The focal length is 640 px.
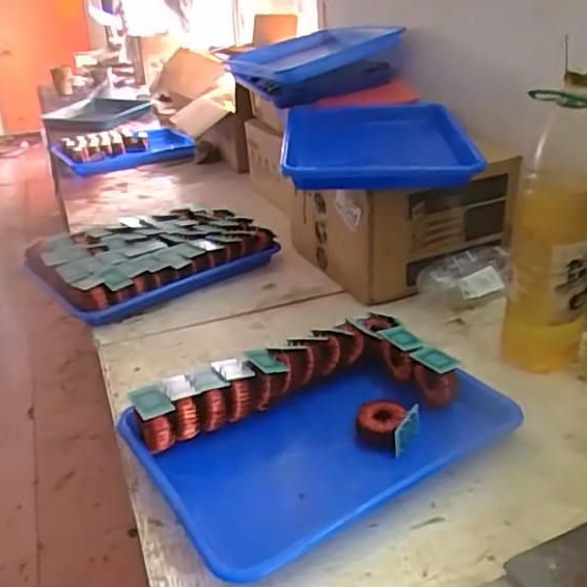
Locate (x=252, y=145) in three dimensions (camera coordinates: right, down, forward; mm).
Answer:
(-85, -307, 1325)

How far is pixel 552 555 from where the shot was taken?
0.478 metres

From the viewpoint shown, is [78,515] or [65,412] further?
[65,412]

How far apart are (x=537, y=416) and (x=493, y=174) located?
1.238ft

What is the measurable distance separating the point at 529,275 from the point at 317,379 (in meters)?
0.253

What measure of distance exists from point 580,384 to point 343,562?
36.7 centimetres

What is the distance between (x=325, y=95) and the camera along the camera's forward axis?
113.8 cm

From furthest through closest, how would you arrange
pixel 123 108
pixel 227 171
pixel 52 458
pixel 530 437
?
pixel 123 108 > pixel 52 458 > pixel 227 171 > pixel 530 437

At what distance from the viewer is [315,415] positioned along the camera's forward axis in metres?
0.678

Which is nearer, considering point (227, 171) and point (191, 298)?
point (191, 298)

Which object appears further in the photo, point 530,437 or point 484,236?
point 484,236

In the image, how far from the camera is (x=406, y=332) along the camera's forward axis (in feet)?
2.329

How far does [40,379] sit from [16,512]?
26.63 inches

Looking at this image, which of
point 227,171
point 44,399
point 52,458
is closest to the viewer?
point 227,171

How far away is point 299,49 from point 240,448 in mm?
1017

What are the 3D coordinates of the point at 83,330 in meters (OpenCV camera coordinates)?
(-0.736, 0.128, 2.284)

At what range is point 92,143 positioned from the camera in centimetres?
176.9

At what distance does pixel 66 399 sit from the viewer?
2.044 m

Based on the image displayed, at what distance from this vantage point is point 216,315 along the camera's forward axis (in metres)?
0.887

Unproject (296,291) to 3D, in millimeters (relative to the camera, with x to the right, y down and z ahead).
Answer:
(4, -3, 930)

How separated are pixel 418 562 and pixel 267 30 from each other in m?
1.929

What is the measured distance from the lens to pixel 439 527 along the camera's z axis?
1.780 ft

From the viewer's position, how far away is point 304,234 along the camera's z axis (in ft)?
3.409
